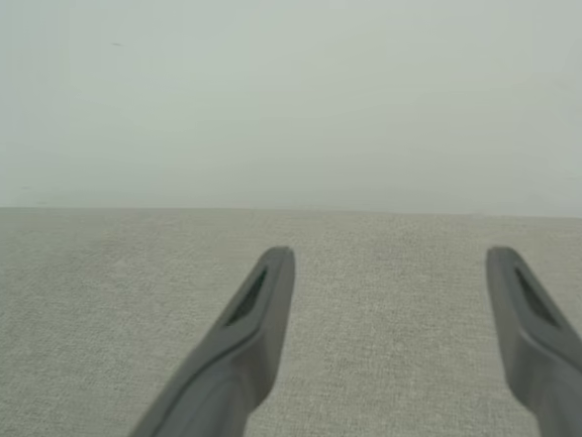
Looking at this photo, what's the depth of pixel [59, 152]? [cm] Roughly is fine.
approx. 86 centimeters
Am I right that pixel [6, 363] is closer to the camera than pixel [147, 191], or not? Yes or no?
yes
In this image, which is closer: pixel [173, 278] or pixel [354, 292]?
pixel [354, 292]
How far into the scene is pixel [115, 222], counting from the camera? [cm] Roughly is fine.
approx. 59 centimeters
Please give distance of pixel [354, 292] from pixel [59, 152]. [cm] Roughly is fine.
approx. 66 centimeters
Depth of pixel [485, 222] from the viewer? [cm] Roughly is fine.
approx. 47 centimeters
